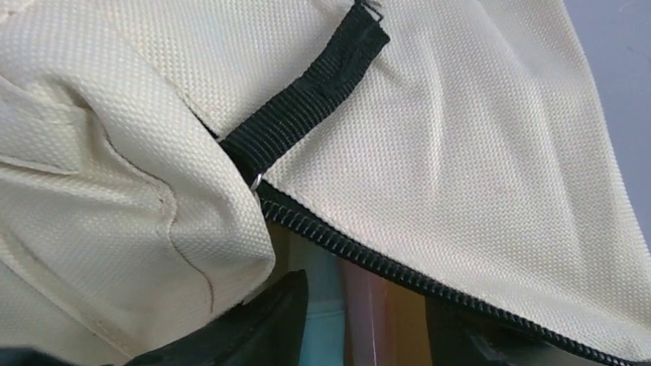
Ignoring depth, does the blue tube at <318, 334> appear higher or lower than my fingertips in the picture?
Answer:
lower
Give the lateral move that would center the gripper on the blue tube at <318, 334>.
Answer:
left: 1.3 centimetres
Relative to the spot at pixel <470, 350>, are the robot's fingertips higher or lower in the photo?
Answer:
higher
